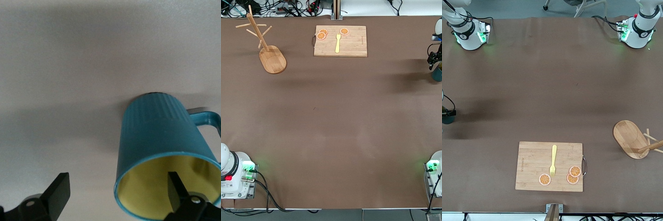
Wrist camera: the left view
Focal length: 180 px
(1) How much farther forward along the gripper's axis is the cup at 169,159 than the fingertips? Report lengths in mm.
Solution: 28mm.
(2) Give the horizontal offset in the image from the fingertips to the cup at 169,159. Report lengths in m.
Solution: 0.053m to the right.
